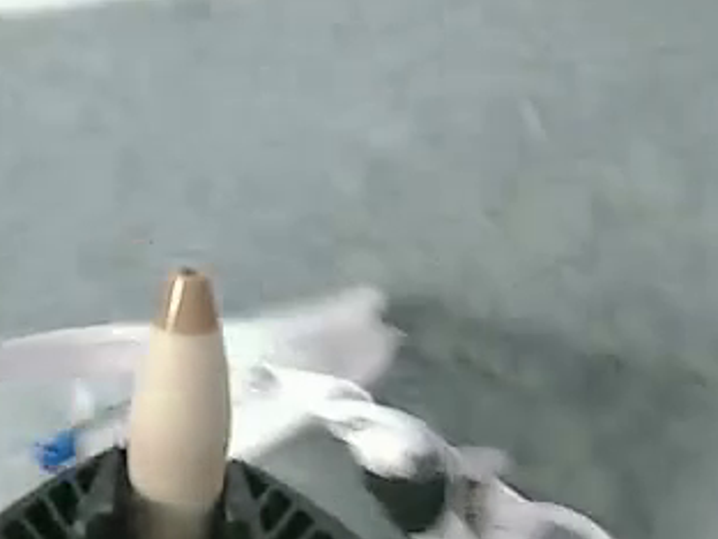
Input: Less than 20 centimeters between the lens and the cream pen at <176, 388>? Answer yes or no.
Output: Yes
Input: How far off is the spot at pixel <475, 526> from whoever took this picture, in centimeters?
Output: 36.7 centimeters
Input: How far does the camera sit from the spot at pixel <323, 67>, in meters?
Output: 0.615 meters
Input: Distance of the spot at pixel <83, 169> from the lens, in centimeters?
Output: 65.1 centimeters
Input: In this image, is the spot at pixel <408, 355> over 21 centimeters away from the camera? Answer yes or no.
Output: Yes
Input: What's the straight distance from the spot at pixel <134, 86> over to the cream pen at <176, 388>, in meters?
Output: 0.591 meters
